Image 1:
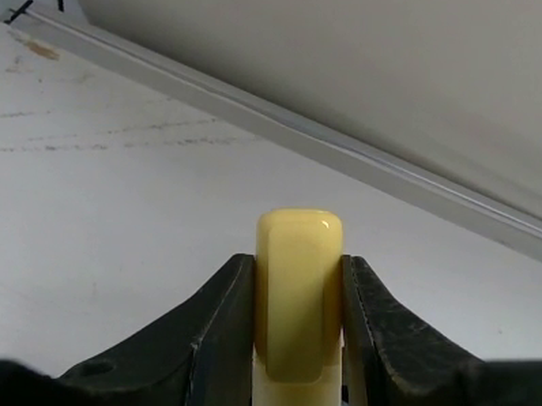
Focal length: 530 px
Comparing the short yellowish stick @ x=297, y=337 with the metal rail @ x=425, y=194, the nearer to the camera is the short yellowish stick.
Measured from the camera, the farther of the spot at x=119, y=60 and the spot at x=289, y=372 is the spot at x=119, y=60.
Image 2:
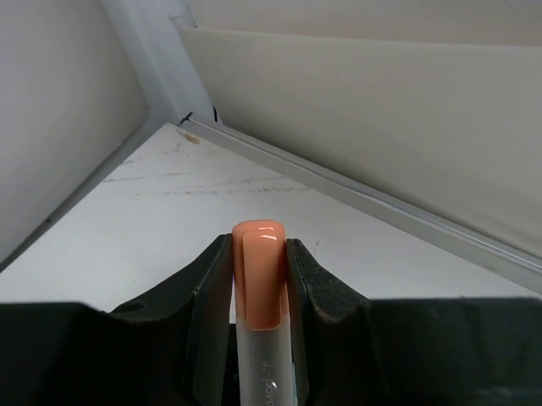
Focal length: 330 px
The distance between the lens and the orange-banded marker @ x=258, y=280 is 13.7 centimeters.
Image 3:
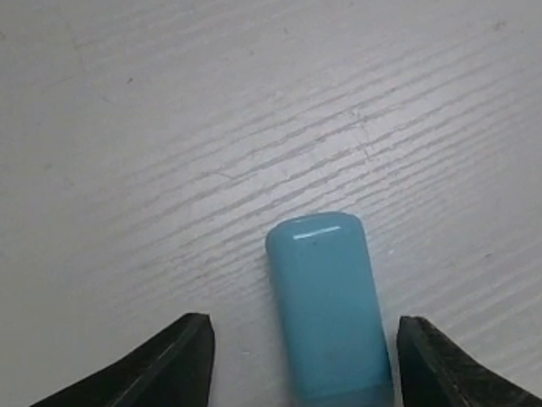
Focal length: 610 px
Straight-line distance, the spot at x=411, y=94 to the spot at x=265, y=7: 4.5 centimeters.
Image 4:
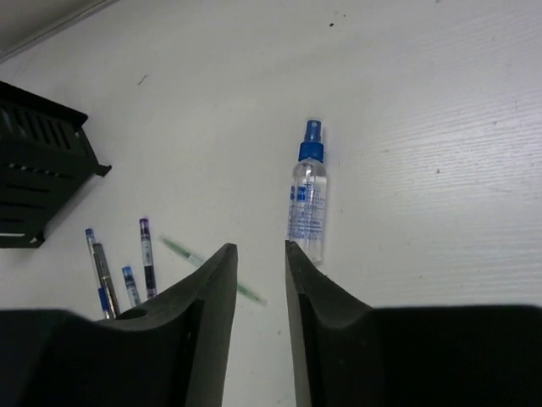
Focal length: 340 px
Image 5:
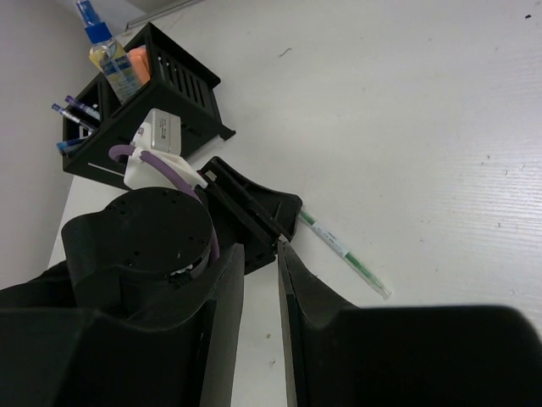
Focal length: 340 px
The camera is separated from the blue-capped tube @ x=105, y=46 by 35.7 centimeters.
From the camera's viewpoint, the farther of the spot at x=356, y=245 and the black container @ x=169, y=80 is the black container @ x=169, y=80.
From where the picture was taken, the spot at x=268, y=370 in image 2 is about 14.1 centimeters away.
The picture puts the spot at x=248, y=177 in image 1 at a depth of 40.7 centimeters.
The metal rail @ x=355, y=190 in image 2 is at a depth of 41.7 centimeters.
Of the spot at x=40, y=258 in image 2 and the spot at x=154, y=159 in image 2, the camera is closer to the spot at x=40, y=258 in image 2.
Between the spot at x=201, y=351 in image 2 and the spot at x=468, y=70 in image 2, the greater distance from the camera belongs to the spot at x=468, y=70 in image 2.
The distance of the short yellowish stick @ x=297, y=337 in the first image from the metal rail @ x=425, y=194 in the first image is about 32.1 centimeters.
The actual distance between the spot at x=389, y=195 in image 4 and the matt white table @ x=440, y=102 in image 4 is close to 9.0 centimeters.
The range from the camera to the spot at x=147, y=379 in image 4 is 5.3 centimeters.
